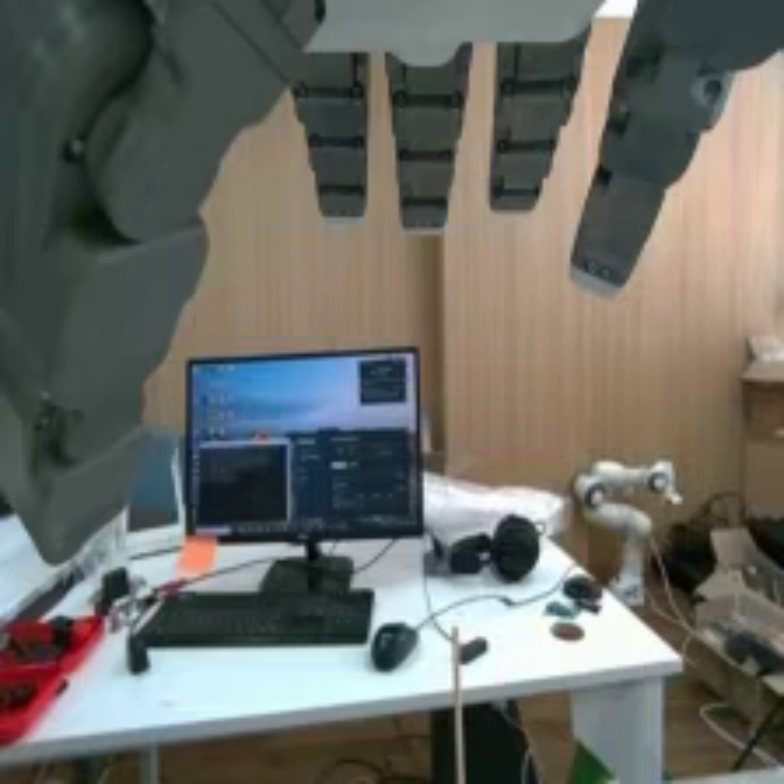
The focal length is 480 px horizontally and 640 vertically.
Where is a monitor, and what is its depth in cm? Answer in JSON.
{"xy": [309, 449], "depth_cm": 109.9}
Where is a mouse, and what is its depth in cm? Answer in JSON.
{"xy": [393, 642], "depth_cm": 80.7}
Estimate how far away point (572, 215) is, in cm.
272.1
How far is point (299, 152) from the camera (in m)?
2.729
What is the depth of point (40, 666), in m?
0.793
